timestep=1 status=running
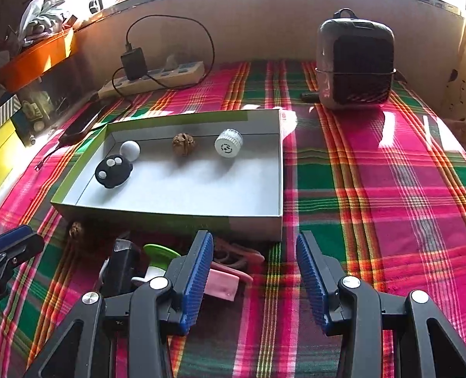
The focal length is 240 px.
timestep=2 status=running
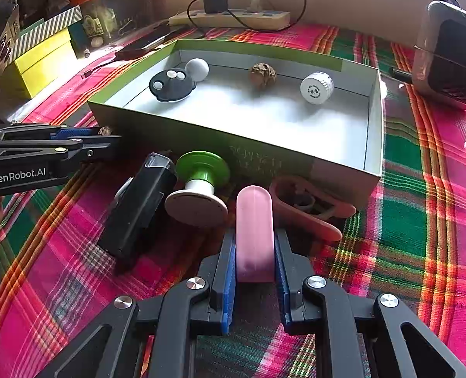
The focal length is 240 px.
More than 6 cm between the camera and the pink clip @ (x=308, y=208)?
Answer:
yes
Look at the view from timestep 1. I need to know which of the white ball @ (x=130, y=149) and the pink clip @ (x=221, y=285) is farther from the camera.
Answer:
I think the white ball.
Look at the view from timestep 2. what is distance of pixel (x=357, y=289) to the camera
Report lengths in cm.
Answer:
It's roughly 10.6 cm from the lens.
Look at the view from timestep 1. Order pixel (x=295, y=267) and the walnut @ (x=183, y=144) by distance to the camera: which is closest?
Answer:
Pixel (x=295, y=267) is nearer the lens.
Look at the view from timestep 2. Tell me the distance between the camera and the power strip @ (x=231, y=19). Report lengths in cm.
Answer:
37.1 cm, roughly.
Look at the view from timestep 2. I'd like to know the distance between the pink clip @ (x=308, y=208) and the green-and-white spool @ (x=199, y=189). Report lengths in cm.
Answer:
Roughly 5.9 cm.
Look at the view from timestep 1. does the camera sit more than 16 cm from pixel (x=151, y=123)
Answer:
yes
